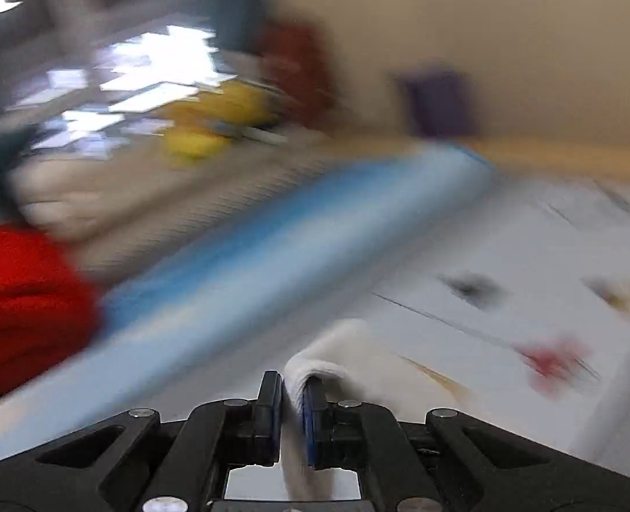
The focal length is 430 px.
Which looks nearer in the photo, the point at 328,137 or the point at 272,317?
the point at 272,317

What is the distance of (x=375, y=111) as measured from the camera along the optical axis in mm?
1389

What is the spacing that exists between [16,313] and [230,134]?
3.000ft

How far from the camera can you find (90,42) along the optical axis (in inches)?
66.18

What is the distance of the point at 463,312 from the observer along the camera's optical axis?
46.3 centimetres

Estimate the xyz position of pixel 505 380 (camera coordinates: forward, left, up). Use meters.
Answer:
(0.348, -0.172, -0.109)

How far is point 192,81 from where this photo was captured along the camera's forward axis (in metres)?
1.942

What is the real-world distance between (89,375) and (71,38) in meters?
1.835

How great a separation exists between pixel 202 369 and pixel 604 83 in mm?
1051

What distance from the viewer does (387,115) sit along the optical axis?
135.8 cm

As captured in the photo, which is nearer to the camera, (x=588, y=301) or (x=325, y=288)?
(x=588, y=301)

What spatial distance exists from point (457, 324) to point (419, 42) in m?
1.022

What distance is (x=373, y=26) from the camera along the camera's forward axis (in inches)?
48.97

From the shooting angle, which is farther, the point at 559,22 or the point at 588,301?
the point at 559,22

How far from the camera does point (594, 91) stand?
834 mm

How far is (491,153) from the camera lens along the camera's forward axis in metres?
0.872

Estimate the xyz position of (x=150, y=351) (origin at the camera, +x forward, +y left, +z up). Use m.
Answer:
(0.562, 0.230, -0.132)

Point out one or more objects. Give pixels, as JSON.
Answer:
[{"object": "white garment", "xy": [354, 351]}]
